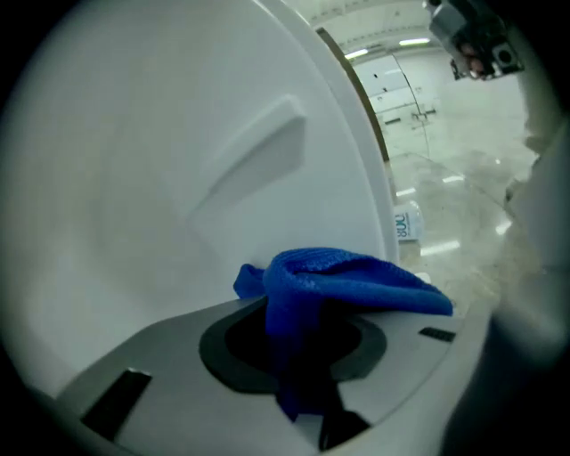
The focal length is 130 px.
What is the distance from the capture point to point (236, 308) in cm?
6.8

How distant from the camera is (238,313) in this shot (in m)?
0.062

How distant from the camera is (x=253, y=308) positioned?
0.238 feet
